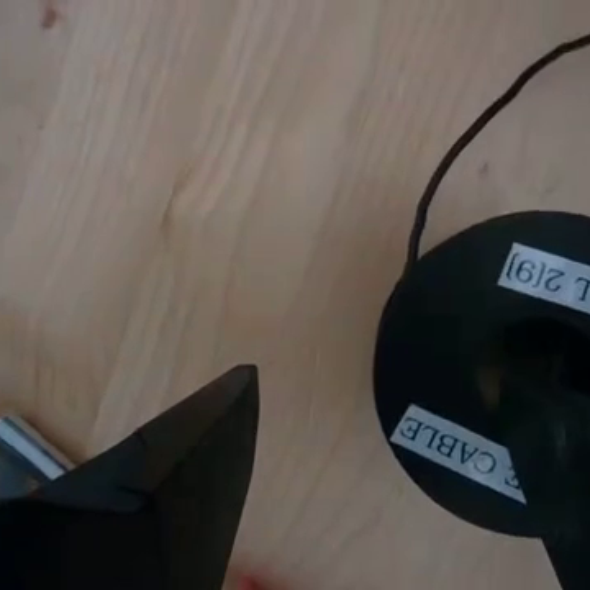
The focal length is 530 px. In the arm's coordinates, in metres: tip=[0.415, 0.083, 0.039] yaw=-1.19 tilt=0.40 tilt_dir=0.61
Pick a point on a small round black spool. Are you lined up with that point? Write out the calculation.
Small round black spool: at (469, 330)
Going straight down, the gripper lands at: (382, 391)
Gap right in the picture ≈ 0.017 m
Gap up in the picture ≈ 0.013 m
Picture right, in the arm's axes = (cos(yaw), sin(yaw)) = (cos(-1.19), sin(-1.19)) = (0.372, -0.928)
Picture up, in the arm's axes = (-sin(yaw), cos(yaw)) = (0.928, 0.372)
Move = gap right × picture right + gap up × picture up = 0.017 × (0.372, -0.928) + 0.013 × (0.928, 0.372) = (0.018, -0.011) m
New position = tip + move = (0.415, 0.083) + (0.018, -0.011) = (0.433, 0.072) m
Length of the move = √(0.018² + (-0.011)²) = 0.021 m
Lined up (within 0.02 m)? 0.021 ≥ 0.02, so no
